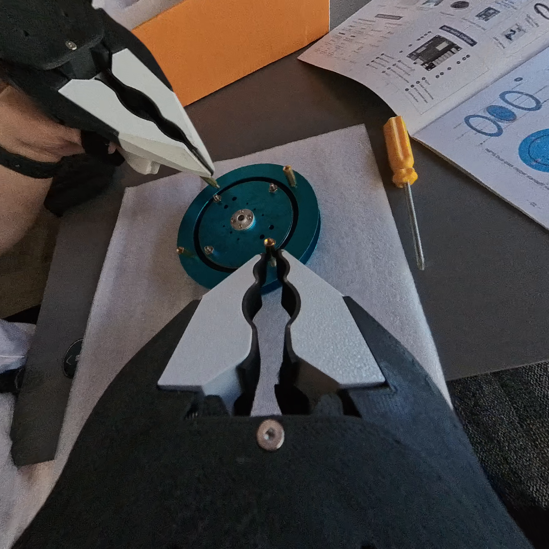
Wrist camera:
How far is the white foam sheet at pixel x=356, y=237 from me, looking through this camera (mm)? Reply in plain English.
From the lens, the white foam sheet at pixel x=356, y=237 is about 181mm away.

Which is farther away in this picture, pixel x=535, y=525 or the brass standoff at pixel x=212, y=181? Reply in plain English.
Given pixel x=535, y=525 and the brass standoff at pixel x=212, y=181, the farther one from the lens is pixel x=535, y=525.

Which of the two, pixel x=18, y=49 or pixel x=460, y=85, is further from the camera? Reply in plain English.
Out of pixel x=18, y=49 and pixel x=460, y=85, the one further from the camera is pixel x=460, y=85.

Distance from camera: which is greater, pixel x=352, y=136 or pixel x=116, y=109? Reply in plain English.
Of the pair pixel x=352, y=136 and pixel x=116, y=109, the one farther out is pixel x=352, y=136.

depth of pixel x=236, y=93
Use mm. Reply in plain English.
In camera coordinates, pixel x=236, y=93 has a depth of 303mm.

From where this photo was taken, how far away is pixel x=420, y=337 (mm)? Reply in plain English.
Pixel x=420, y=337 has a depth from the camera of 145mm.

What's the 3D distance the brass standoff at pixel x=212, y=181 to pixel x=236, y=93 (mm)? Reply in plain English.
The real-world distance between the brass standoff at pixel x=212, y=181 and pixel x=236, y=93 is approximately 191mm.

